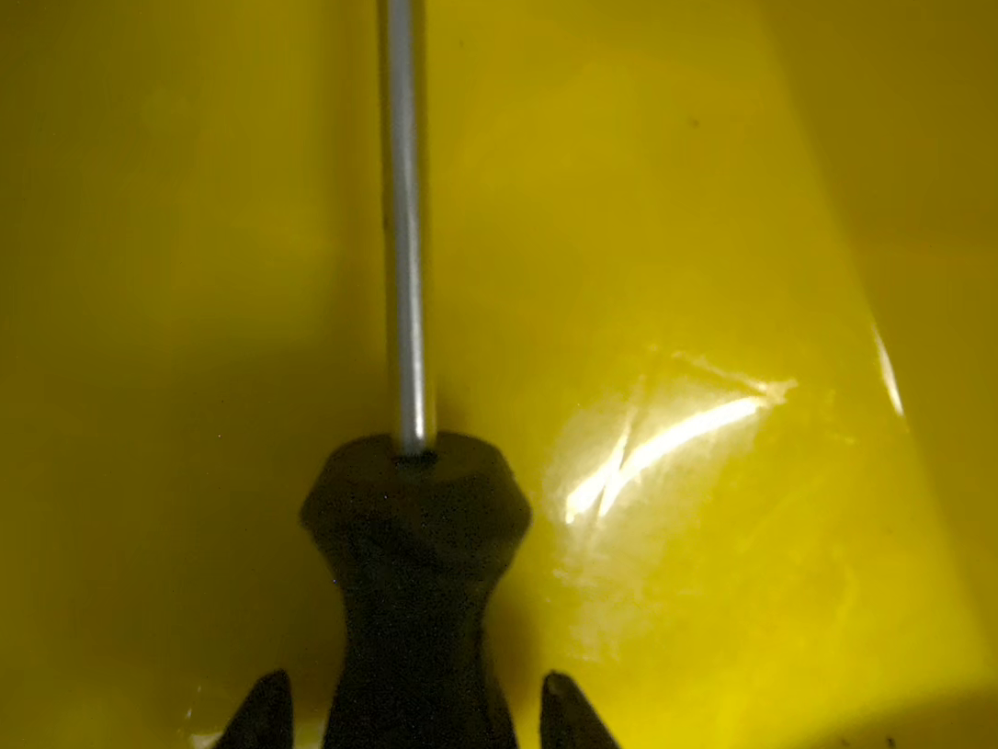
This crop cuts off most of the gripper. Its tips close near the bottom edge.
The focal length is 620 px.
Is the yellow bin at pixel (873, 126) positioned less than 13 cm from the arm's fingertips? yes
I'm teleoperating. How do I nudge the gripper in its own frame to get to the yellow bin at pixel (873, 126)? 5.5 cm to the right, 7.9 cm up, 1.8 cm forward
